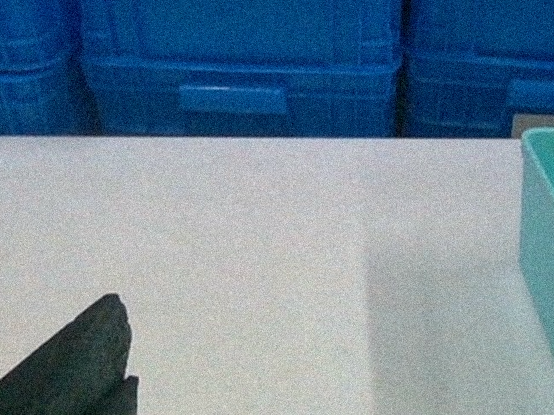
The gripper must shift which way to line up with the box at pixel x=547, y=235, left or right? Right
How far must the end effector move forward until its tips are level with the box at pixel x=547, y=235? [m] 0.248 m
